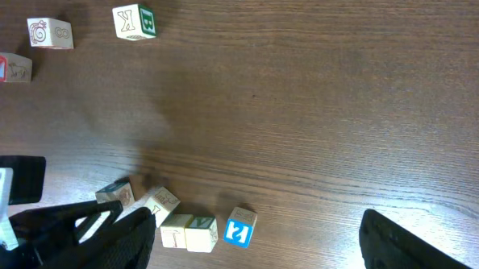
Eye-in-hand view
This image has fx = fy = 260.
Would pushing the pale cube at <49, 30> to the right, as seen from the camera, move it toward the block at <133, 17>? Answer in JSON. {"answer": "yes"}
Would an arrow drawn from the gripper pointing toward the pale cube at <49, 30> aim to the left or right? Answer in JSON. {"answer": "left"}
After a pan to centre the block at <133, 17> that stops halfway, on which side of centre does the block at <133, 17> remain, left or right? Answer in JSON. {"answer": "left"}
